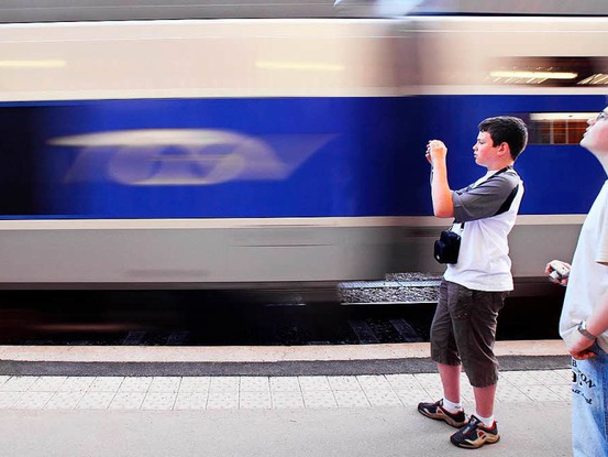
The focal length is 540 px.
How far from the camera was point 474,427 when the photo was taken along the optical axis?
2.87 meters

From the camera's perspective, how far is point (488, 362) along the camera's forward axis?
9.30 feet

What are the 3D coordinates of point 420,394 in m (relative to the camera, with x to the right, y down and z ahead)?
(0.75, 1.08, 3.53)

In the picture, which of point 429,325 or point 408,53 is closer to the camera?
point 408,53

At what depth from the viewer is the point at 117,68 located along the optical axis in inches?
186

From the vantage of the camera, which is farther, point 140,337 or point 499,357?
point 140,337

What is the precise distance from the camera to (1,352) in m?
4.26

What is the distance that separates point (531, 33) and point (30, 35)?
14.6 feet

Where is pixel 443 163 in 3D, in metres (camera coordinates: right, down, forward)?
(0.70, -0.33, 2.75)

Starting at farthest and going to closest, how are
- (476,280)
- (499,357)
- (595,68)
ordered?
1. (595,68)
2. (499,357)
3. (476,280)

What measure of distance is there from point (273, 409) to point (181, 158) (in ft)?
7.91

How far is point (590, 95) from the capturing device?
4.98 m

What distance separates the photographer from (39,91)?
4.73 m

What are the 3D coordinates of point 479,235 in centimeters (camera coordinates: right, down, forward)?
(91, 3, 282)

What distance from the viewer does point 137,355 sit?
4294mm

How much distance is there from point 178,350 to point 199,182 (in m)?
1.44

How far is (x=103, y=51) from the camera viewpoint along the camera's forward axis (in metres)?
4.70

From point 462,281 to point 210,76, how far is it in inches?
117

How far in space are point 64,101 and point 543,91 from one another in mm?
4288

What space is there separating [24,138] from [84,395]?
99.8 inches

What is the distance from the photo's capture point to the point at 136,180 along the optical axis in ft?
15.5

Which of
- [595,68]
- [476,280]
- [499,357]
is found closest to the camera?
[476,280]

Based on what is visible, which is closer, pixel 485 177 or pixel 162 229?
pixel 485 177
